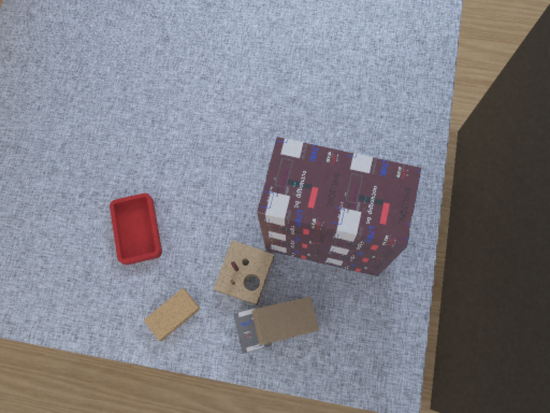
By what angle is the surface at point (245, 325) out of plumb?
~90 degrees
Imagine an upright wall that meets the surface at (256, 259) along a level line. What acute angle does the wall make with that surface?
~90 degrees
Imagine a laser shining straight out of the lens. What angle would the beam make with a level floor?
~74 degrees
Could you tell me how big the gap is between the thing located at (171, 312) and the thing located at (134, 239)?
~3 inches
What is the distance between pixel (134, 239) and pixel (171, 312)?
~6 inches
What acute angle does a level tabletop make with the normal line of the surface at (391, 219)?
~90 degrees
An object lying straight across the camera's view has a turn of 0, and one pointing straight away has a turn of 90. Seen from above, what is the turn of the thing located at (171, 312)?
~40 degrees
